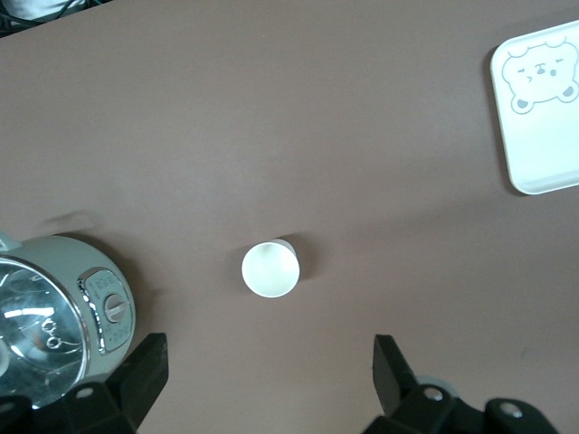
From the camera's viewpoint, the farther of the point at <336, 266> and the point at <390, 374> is the point at <336, 266>.
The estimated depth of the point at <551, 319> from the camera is 533 mm.
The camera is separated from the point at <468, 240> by 528 mm.
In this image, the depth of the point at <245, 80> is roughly 523 mm.
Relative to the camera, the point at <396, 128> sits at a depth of 516 mm.
